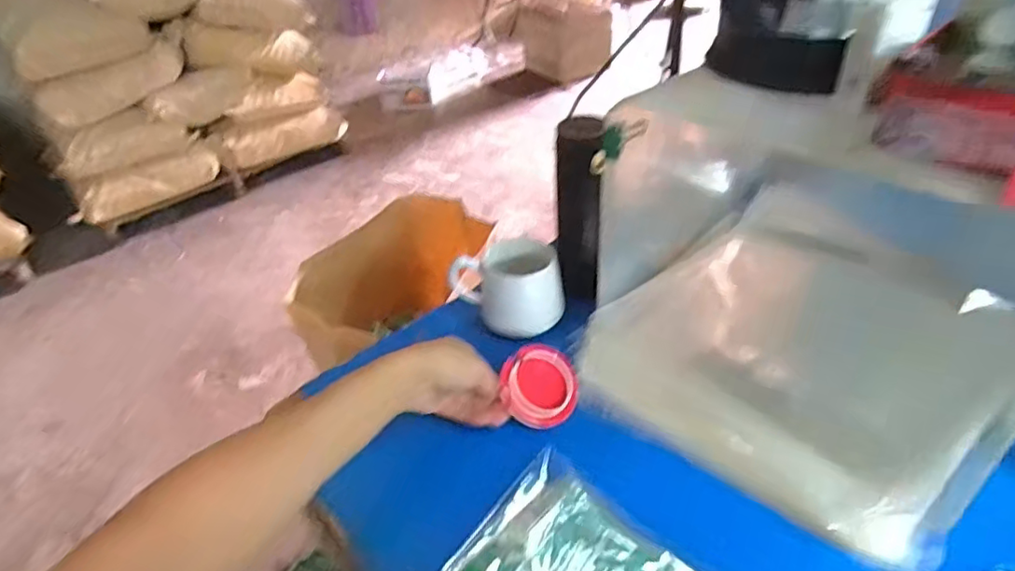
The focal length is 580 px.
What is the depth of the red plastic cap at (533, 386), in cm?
59.6
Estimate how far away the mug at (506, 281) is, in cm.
67.3
